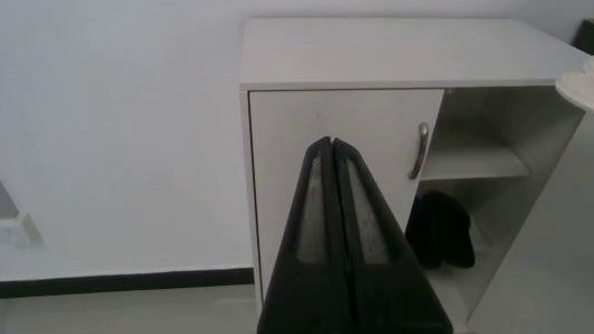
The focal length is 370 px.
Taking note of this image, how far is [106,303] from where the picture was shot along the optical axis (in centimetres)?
107.0

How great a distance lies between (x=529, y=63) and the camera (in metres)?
0.516

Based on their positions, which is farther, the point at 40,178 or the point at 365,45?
the point at 40,178

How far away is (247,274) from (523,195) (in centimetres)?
75.3

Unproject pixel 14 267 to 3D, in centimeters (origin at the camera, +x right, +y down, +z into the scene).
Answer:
(-76.9, 27.1, 100.8)

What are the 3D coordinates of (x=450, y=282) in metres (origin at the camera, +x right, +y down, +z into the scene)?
(0.413, 0.311, 0.983)

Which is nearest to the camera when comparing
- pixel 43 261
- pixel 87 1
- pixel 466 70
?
pixel 466 70

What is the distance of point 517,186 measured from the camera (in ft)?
2.350

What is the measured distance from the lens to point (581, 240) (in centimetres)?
60.7

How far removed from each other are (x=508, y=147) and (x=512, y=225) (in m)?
0.156

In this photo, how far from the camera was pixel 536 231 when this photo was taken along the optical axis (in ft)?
2.176

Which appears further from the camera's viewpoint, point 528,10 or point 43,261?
point 43,261

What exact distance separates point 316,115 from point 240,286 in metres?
0.803

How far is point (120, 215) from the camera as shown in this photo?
0.927m

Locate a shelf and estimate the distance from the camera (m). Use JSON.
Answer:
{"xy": [472, 162], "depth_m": 0.681}

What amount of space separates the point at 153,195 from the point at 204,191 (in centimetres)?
12.3

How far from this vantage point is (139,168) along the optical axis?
0.846 meters

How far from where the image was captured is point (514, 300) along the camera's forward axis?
29.76 inches
